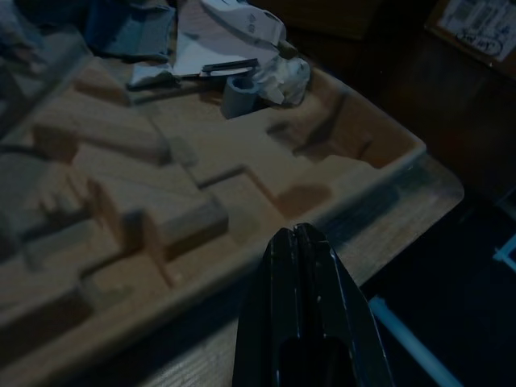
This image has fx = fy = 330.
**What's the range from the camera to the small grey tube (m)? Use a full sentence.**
The range from the camera to the small grey tube is 0.265 m.

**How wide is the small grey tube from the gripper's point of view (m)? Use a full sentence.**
The span of the small grey tube from edge to edge is 0.027 m.

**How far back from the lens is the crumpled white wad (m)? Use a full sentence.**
The estimated depth of the crumpled white wad from the camera is 0.276 m.

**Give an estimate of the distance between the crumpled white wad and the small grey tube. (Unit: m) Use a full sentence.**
The distance separating the crumpled white wad and the small grey tube is roughly 0.042 m.

